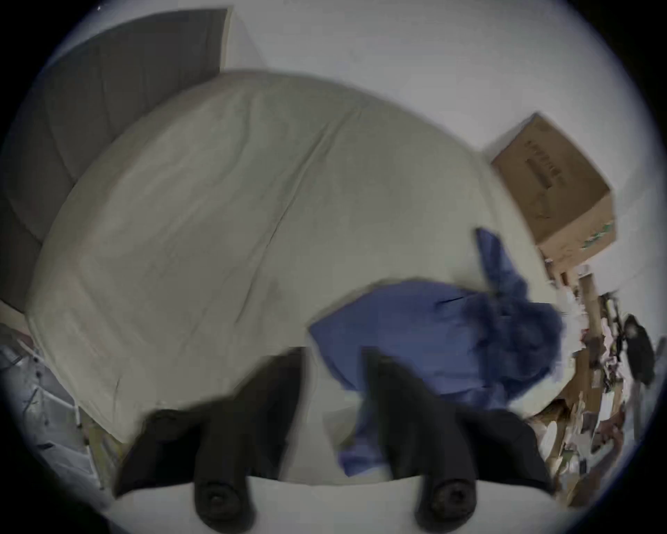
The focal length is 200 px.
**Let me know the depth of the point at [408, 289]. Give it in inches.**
around 9.1 in

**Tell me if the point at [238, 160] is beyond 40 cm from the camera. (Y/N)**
N

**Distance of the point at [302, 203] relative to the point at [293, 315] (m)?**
around 0.141 m

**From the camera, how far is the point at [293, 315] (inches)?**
around 7.3 in

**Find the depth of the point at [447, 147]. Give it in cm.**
around 52.7 cm

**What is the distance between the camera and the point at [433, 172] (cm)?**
around 38.7 cm

